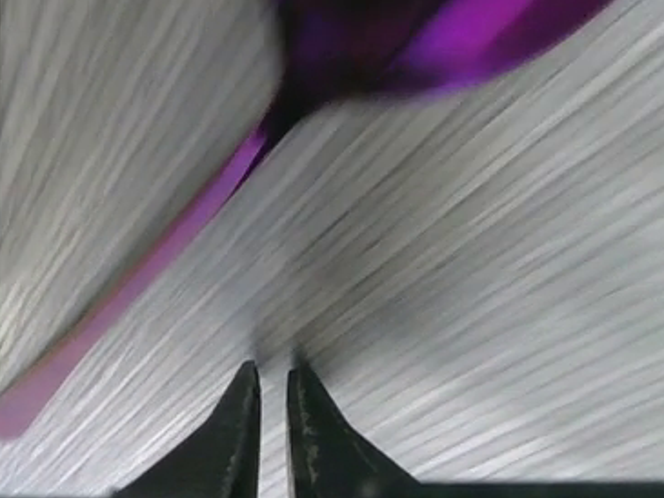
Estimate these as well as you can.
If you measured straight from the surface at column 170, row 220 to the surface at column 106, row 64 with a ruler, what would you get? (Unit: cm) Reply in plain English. The distance separating the surface at column 170, row 220 and the surface at column 106, row 64 is roughly 3.0 cm.
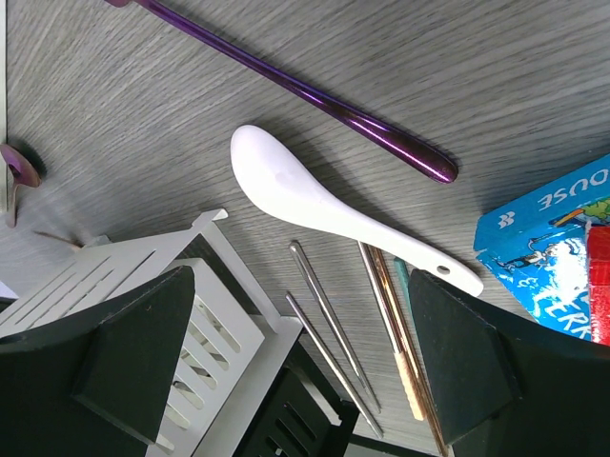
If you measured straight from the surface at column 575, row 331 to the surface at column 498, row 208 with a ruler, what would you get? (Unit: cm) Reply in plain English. The distance separating the surface at column 575, row 331 and the surface at column 498, row 208 is roughly 5.4 cm.
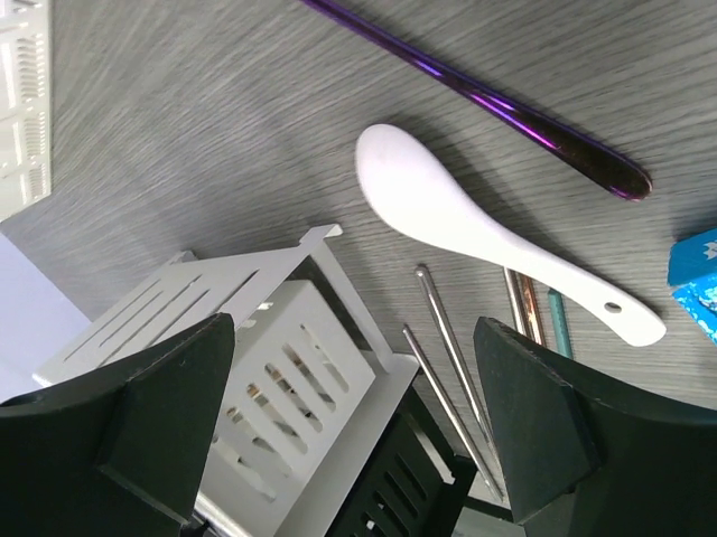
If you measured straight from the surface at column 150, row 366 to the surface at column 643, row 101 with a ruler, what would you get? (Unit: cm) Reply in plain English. The distance separating the surface at column 150, row 366 and the surface at column 643, row 101 is roughly 14.5 cm.
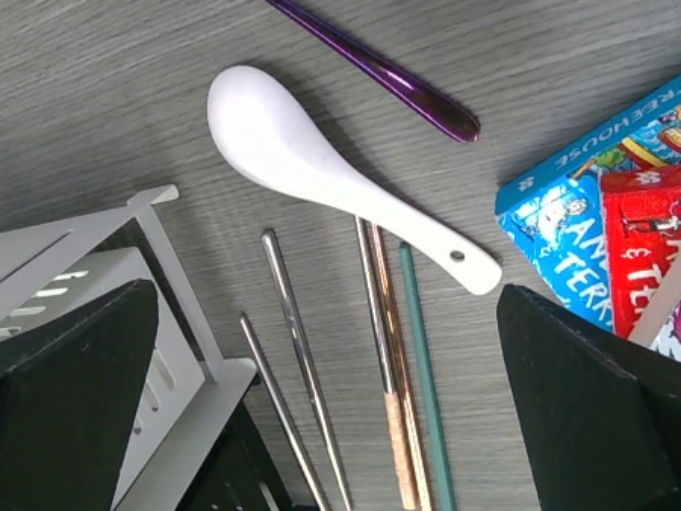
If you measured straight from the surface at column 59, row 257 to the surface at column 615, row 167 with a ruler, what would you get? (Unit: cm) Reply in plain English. The distance separating the surface at column 59, row 257 and the surface at column 615, row 167 is roughly 19.6 cm.
